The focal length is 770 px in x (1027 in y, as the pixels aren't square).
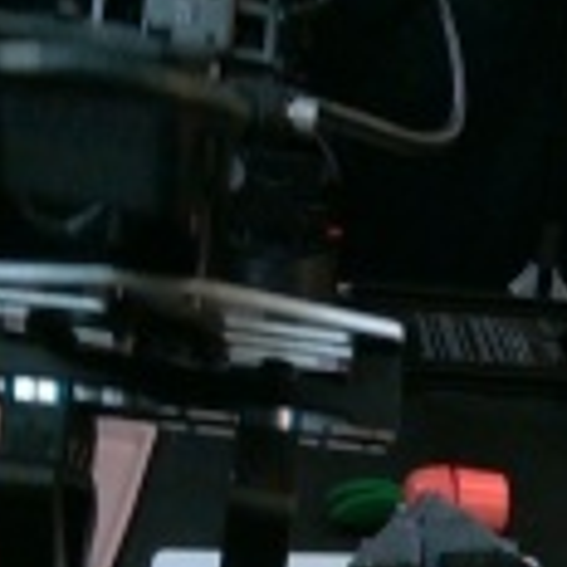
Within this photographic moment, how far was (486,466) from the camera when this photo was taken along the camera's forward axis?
1.822ft

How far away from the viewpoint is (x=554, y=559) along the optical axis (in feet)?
1.55

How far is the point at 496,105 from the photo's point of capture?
0.75 meters

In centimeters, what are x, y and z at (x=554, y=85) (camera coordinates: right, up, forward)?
(26.6, 14.6, 74.3)

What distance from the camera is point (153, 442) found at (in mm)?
573

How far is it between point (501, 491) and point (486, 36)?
384mm

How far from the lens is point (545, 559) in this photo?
0.47 meters

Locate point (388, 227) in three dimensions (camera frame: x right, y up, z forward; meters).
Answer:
(0.109, 0.043, 0.794)

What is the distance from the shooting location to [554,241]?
76.8 cm

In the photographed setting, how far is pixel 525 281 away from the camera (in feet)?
2.60

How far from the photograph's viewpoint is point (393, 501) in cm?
49.1

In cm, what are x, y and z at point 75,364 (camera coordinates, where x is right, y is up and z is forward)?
(-5.5, -1.7, 21.5)

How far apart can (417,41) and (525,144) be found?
0.429ft

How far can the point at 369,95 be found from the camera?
774 millimetres
